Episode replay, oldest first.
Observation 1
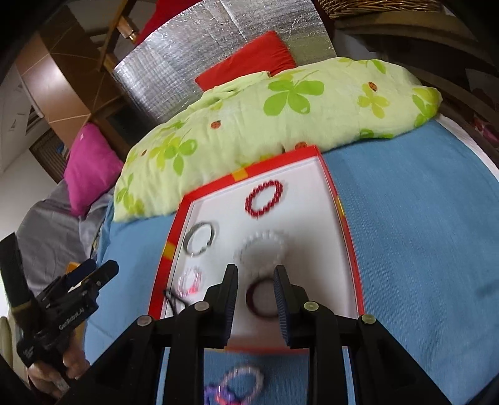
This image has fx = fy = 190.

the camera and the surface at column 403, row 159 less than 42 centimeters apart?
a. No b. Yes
b. Yes
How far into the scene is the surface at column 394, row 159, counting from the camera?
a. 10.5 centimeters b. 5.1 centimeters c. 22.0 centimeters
c. 22.0 centimeters
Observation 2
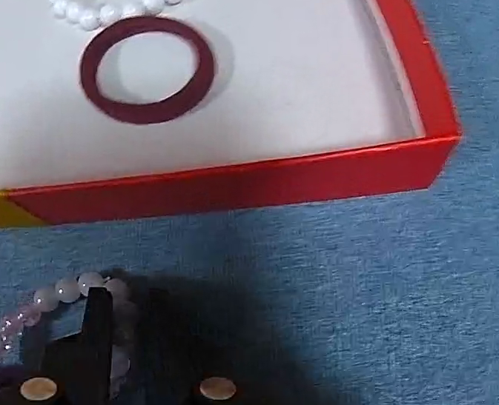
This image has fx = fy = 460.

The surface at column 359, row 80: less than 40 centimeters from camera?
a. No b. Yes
b. Yes
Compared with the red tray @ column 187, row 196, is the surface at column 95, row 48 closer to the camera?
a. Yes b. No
b. No
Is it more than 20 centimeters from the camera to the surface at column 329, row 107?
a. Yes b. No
b. No
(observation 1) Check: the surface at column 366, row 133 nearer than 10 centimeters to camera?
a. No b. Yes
a. No
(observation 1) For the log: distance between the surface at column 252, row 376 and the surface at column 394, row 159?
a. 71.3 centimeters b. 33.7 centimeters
b. 33.7 centimeters
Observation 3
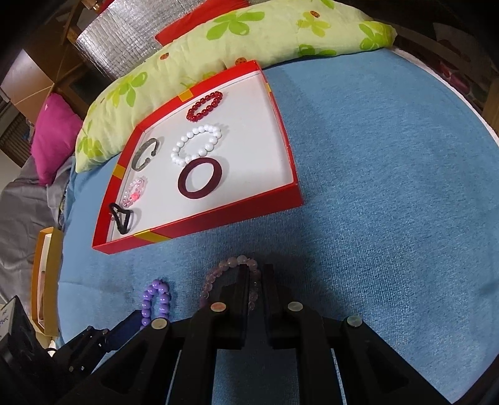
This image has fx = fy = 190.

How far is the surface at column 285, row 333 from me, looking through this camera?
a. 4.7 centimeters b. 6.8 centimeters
b. 6.8 centimeters
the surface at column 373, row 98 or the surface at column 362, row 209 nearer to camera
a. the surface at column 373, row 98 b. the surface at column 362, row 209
b. the surface at column 362, row 209
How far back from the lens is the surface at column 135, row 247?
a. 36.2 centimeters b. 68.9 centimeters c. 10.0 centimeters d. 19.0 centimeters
d. 19.0 centimeters
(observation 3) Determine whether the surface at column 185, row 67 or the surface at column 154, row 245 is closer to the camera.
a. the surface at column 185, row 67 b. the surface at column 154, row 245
b. the surface at column 154, row 245
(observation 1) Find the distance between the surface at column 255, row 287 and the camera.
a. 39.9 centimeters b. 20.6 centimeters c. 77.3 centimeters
b. 20.6 centimeters
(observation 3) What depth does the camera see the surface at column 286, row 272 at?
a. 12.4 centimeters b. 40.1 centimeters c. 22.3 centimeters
a. 12.4 centimeters
